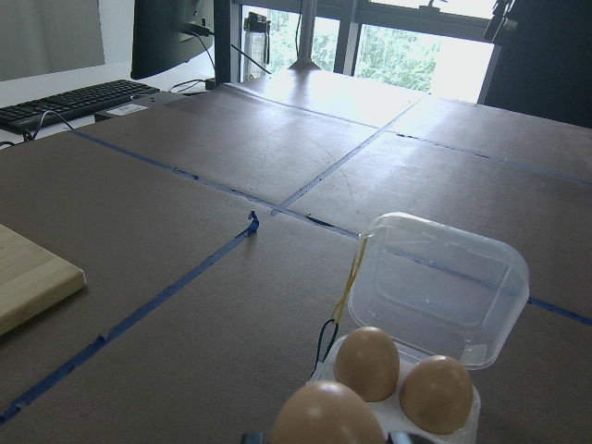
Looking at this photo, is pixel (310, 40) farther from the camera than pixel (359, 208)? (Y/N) Y
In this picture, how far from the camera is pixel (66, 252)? ~42.5 cm
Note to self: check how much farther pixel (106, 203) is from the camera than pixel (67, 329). ~16.7 cm
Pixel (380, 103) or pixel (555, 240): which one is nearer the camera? pixel (555, 240)
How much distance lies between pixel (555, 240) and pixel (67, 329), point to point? ~55.1 cm
